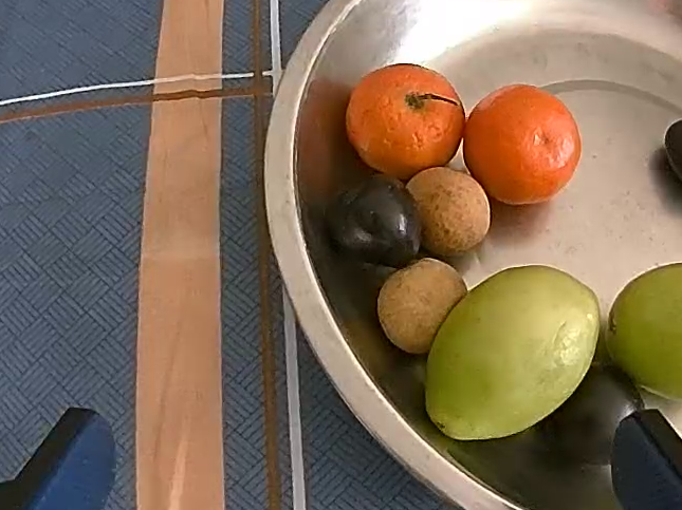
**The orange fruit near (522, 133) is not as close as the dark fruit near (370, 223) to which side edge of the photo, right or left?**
left

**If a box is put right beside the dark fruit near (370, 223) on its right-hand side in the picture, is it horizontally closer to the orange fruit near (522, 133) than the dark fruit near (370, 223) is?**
yes

